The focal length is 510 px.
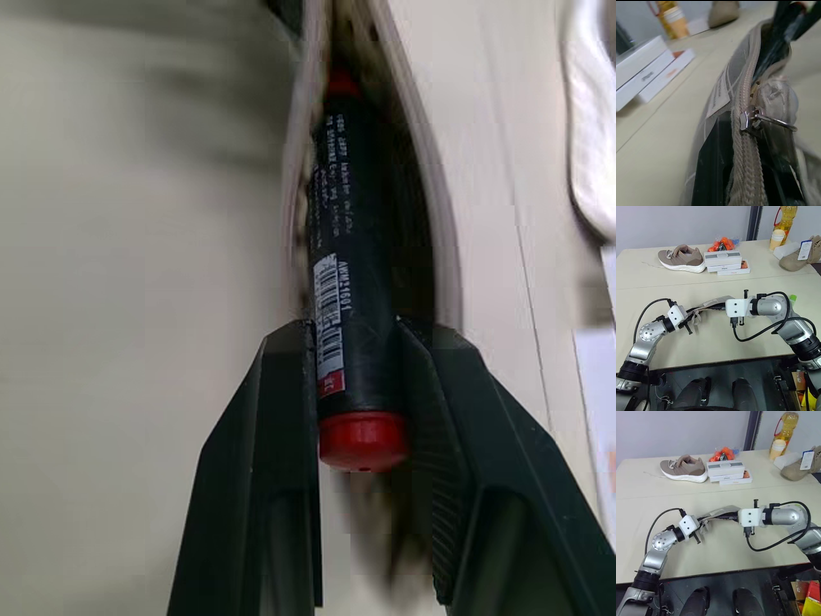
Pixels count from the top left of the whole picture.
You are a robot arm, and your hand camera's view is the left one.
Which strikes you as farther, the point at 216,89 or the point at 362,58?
the point at 216,89

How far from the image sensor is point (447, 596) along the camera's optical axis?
2.73 inches

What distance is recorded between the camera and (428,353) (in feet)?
0.260

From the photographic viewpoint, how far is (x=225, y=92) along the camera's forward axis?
0.619ft

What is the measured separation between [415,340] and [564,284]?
300 millimetres

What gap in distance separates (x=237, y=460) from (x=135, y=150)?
0.130 metres

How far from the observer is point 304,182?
0.387 feet

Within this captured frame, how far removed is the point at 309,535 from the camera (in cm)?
6.1

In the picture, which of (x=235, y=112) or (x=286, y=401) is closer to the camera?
(x=286, y=401)

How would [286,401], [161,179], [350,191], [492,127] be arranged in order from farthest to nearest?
[492,127] → [161,179] → [350,191] → [286,401]

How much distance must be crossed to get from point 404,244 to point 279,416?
6.1 centimetres

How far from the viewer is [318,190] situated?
4.50 inches

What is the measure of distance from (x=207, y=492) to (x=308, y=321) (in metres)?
0.044

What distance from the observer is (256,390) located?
73 mm

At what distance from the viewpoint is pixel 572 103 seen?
0.391 metres

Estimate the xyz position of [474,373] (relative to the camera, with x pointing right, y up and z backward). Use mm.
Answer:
(24, -10, -74)

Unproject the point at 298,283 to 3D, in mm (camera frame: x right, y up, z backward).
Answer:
(-2, 6, -120)

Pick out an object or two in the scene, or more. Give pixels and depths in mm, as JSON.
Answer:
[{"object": "red marker", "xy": [355, 257], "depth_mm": 102}]
